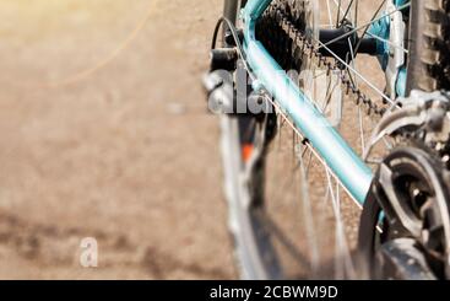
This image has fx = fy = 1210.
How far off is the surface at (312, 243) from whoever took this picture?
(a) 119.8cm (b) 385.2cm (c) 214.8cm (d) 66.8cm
a
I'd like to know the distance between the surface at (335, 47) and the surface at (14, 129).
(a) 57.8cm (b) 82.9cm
a
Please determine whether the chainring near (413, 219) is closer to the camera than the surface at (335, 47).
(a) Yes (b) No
a
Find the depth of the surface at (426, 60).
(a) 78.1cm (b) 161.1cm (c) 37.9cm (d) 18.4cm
b
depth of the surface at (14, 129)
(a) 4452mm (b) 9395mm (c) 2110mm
c
